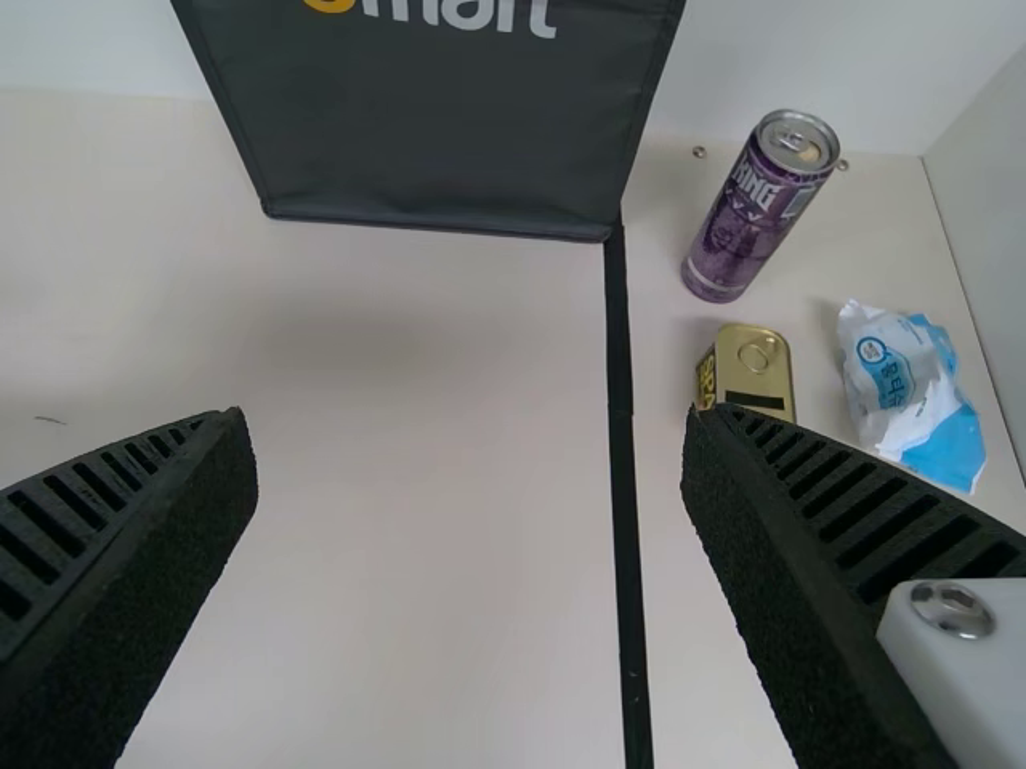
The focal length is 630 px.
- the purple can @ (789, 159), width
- 5.4cm
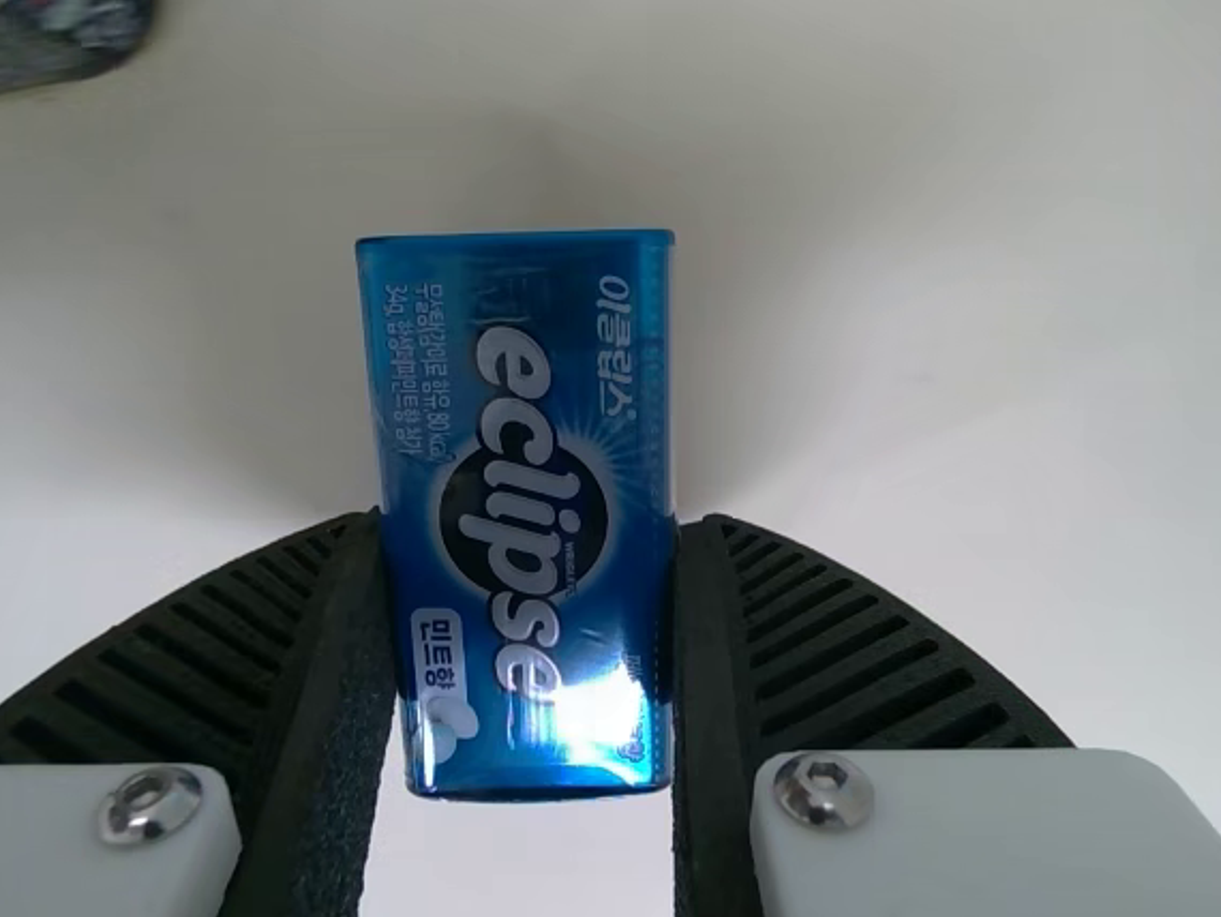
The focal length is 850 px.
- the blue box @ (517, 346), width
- 3.6cm
